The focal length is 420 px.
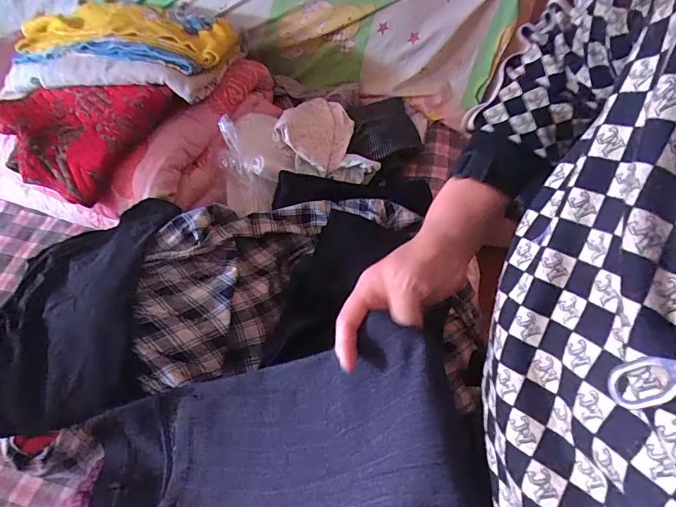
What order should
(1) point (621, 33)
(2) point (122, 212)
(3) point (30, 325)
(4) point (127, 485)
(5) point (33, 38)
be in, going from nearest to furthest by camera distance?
(1) point (621, 33)
(4) point (127, 485)
(3) point (30, 325)
(2) point (122, 212)
(5) point (33, 38)

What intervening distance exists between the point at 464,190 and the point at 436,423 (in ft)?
0.620

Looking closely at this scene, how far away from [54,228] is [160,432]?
706 millimetres

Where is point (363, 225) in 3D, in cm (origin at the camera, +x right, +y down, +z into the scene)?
(4.9, -5.6, 83.2)

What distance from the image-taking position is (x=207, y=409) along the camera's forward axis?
550mm

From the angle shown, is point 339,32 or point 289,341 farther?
point 339,32

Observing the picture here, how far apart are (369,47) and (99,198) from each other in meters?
0.755

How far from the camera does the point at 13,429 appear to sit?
53.9 centimetres

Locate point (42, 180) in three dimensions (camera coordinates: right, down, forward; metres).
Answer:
(-0.579, -0.142, 0.812)

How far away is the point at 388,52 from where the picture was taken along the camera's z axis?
108.9cm

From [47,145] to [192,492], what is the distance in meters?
0.705

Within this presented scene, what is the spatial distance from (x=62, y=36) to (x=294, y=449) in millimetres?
1125

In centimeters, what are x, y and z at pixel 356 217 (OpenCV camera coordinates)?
(3.6, -6.9, 82.5)

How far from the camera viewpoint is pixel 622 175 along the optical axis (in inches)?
8.06

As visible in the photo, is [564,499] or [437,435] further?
[437,435]

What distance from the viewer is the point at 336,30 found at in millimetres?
1125

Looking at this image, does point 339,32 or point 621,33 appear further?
point 339,32

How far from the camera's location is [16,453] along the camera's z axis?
0.575 m

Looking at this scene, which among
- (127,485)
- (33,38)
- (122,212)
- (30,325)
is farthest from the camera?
(33,38)

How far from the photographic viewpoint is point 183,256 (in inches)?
26.36

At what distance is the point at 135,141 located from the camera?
84.6 cm

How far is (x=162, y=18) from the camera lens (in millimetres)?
1049

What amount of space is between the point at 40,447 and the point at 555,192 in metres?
0.699
